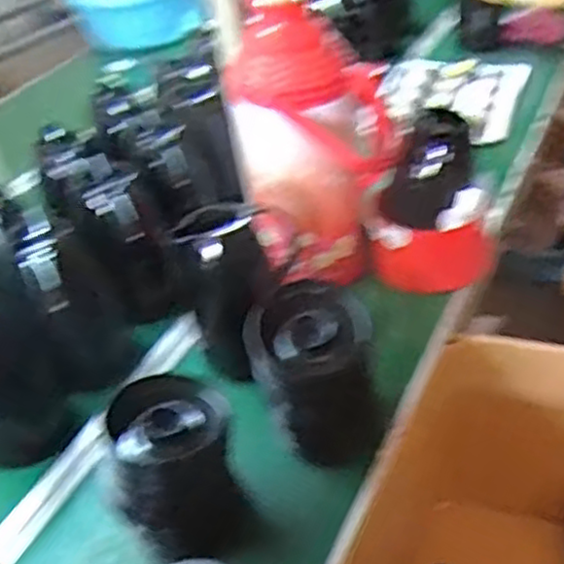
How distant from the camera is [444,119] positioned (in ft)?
3.253

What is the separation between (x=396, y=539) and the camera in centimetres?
109.4

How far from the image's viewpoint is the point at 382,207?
1079mm

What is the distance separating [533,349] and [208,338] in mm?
490

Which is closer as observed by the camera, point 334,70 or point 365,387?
point 365,387

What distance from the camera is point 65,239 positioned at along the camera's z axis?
945mm

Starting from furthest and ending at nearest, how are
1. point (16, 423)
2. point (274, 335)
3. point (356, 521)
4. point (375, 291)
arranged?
point (375, 291)
point (16, 423)
point (274, 335)
point (356, 521)

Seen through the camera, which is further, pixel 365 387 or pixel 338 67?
pixel 338 67

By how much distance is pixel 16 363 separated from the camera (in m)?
0.861

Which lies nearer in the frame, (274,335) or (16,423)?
(274,335)

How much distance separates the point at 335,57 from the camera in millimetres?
948

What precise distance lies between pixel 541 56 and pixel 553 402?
3.709 feet

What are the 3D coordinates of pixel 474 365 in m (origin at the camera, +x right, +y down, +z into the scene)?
(0.299, 0.129, 1.081)

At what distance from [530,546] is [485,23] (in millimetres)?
1330

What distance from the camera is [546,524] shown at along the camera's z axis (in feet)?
3.463

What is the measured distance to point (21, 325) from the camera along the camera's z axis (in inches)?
33.98

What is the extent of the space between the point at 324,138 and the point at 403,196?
0.144m

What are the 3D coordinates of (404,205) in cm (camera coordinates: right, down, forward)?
(18.2, -10.7, 107.1)

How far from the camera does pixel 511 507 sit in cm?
108.3

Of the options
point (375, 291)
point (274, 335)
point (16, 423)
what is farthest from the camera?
point (375, 291)

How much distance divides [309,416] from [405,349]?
456mm

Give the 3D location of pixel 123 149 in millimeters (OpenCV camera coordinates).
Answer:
(-246, -202, 1243)

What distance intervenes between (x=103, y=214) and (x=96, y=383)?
0.744 feet
